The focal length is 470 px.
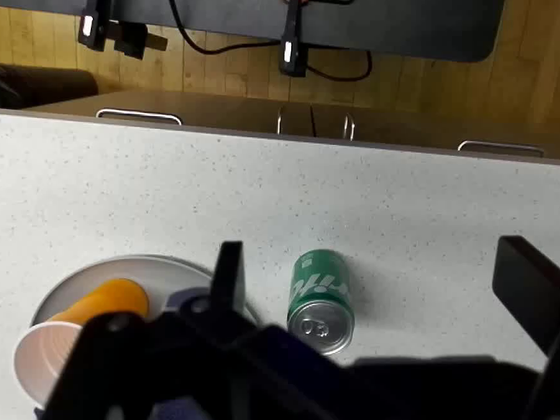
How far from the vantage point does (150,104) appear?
94.8 centimetres

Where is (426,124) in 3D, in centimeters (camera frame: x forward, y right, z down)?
(103.9, 32.7, -19.1)

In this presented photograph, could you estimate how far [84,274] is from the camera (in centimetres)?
48.1

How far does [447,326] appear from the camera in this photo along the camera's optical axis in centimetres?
49.3

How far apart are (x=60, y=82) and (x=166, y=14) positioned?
2.185 ft

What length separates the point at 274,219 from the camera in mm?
465

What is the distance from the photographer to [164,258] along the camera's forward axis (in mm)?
470

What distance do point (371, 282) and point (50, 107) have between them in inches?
25.75

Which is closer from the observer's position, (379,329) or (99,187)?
(99,187)

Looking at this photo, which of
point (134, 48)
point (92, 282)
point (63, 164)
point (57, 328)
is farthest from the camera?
point (134, 48)

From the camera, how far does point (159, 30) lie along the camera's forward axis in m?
1.23

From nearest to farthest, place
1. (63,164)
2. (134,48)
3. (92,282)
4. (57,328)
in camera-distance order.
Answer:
(57,328), (63,164), (92,282), (134,48)

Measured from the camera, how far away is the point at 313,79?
4.117ft

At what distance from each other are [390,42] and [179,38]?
873 millimetres

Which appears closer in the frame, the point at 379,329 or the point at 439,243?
the point at 439,243

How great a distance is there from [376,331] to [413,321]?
0.04 meters

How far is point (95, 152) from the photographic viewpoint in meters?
0.45

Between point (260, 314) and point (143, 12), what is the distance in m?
0.35

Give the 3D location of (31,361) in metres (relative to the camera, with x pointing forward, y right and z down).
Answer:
(0.397, -0.210, 0.128)

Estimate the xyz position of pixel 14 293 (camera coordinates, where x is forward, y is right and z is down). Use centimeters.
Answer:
(50.4, -28.5, 9.0)

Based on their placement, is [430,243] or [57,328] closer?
[57,328]

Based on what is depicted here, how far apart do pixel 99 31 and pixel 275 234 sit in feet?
0.99

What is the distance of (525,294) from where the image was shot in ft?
0.45
